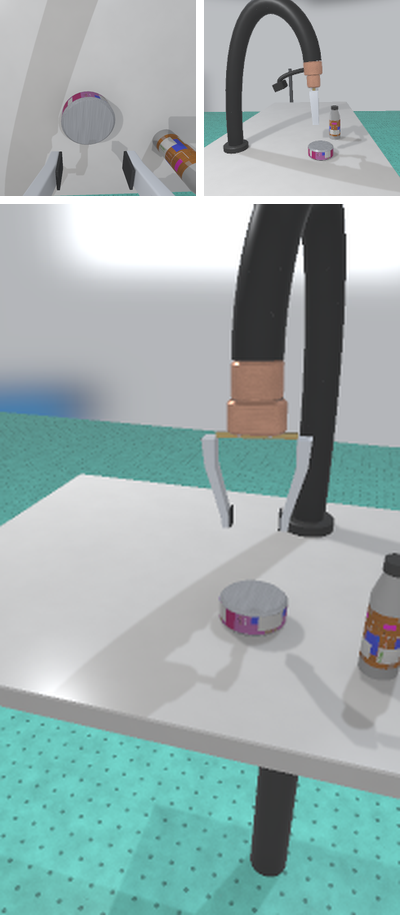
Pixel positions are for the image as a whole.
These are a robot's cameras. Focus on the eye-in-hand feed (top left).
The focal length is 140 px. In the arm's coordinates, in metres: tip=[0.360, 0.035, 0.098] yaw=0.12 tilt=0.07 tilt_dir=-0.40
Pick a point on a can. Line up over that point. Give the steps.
Can: pixel (87, 118)
Going straight down, the gripper lands at: (84, 116)
Offset right in the picture ~ 0.005 m
Offset up in the picture ~ -0.004 m
Picture right, in the arm's axes = (cos(yaw), sin(yaw)) = (cos(0.12), sin(0.12)) = (0.993, 0.120)
Picture up, in the arm's axes = (-sin(yaw), cos(yaw)) = (-0.120, 0.993)
Move = offset right * picture right + offset up * picture up = 0.005 * (0.993, 0.120) + (-0.004) * (-0.120, 0.993) = (0.005, -0.003) m
Goal = tip + move = (0.360, 0.035) + (0.005, -0.003) = (0.365, 0.032) m
Length of the move = sqrt(0.005**2 + (-0.003)**2) = 0.006 m
Lined up already (within 0.02 m)? 0.006 < 0.02, so yes
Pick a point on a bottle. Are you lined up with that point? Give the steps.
Bottle: pixel (184, 161)
Going straight down, the gripper lands at: (84, 116)
Offset right in the picture ~ 0.142 m
Offset up in the picture ~ -0.060 m
Picture right, in the arm's axes = (cos(yaw), sin(yaw)) = (cos(0.12), sin(0.12)) = (0.993, 0.120)
Picture up, in the arm's axes = (-sin(yaw), cos(yaw)) = (-0.120, 0.993)
Move = offset right * picture right + offset up * picture up = 0.142 * (0.993, 0.120) + (-0.060) * (-0.120, 0.993) = (0.148, -0.043) m
Goal = tip + move = (0.360, 0.035) + (0.148, -0.043) = (0.508, -0.008) m
Length of the move = sqrt(0.148**2 + (-0.043)**2) = 0.154 m
Lined up (within 0.02 m)? 0.154 >= 0.02, so no
